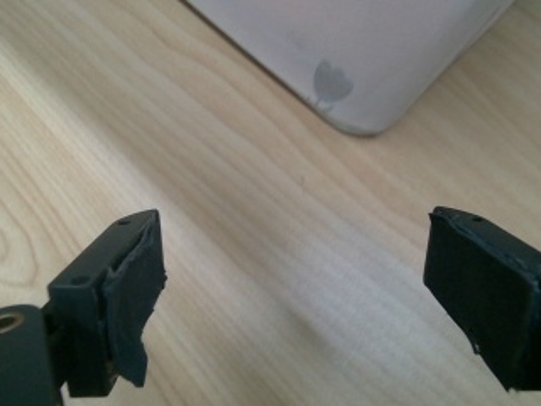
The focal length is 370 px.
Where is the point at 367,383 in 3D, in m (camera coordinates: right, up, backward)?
(0.036, -0.066, -0.134)

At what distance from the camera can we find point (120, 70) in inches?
6.69

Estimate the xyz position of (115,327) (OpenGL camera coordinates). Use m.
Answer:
(-0.028, -0.023, -0.066)

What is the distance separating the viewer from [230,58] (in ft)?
0.61

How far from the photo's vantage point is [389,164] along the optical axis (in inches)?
6.98

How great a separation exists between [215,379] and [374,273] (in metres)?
0.07

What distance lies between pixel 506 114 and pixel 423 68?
0.10m

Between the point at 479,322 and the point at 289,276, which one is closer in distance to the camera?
the point at 479,322

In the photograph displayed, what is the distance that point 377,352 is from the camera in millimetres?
140

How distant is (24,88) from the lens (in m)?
0.16

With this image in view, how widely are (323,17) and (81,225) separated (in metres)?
0.12

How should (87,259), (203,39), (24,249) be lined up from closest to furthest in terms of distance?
1. (87,259)
2. (24,249)
3. (203,39)

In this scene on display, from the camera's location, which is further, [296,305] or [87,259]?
[296,305]

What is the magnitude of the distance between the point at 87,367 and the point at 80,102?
0.13 m

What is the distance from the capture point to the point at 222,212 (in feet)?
0.49

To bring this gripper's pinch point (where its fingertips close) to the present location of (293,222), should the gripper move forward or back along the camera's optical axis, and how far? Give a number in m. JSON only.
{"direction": "forward", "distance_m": 0.042}

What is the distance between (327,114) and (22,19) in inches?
5.94

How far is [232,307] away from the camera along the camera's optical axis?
0.446ft

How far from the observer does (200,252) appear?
14.2 cm

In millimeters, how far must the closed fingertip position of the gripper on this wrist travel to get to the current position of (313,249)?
42

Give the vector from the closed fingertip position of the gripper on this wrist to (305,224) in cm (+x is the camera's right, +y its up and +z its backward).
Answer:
(0.8, -0.2, -4.3)

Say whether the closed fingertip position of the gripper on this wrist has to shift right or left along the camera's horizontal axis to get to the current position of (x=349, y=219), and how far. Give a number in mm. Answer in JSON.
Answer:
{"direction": "right", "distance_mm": 27}

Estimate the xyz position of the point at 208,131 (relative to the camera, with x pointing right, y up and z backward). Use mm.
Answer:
(-28, 32, -165)

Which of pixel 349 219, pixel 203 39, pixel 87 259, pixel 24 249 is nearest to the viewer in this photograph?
pixel 87 259

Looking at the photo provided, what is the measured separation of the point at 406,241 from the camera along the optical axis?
0.16 metres

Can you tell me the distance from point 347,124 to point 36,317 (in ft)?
0.48

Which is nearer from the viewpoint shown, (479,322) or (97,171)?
(479,322)
